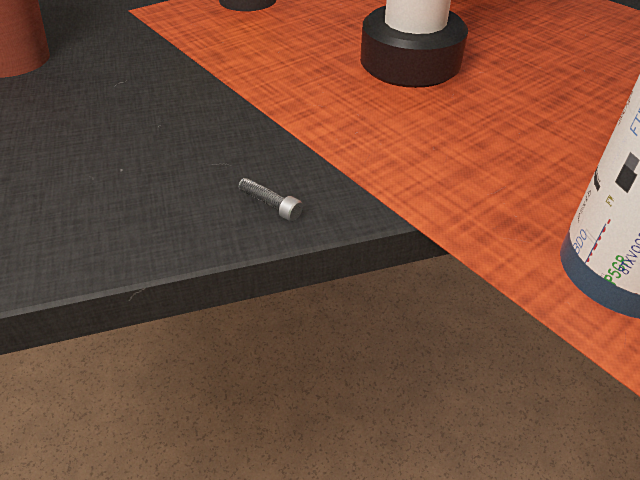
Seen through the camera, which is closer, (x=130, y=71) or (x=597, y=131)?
(x=597, y=131)

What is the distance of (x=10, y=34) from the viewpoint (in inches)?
14.95

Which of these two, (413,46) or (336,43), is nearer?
(413,46)

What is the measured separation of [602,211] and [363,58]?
230mm

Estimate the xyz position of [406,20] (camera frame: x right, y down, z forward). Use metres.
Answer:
(0.060, -0.153, 0.371)

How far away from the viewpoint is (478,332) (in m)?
1.17

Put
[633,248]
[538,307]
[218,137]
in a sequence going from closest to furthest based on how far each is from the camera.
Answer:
1. [633,248]
2. [538,307]
3. [218,137]

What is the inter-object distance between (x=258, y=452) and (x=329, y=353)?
0.25m

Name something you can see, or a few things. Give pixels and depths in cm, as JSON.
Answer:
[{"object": "bolt", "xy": [275, 201], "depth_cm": 28.6}]

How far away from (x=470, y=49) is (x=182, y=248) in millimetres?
301

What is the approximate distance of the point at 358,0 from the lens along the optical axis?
0.51 metres

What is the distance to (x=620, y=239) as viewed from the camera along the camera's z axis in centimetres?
22.4

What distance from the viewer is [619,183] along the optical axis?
0.22 metres

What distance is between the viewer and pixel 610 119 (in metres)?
0.36

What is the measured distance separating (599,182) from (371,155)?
0.449 ft

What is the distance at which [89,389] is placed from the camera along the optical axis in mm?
1064

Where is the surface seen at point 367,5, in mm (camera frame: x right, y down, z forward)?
(45, -221, 502)

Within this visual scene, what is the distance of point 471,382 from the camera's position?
108.1cm
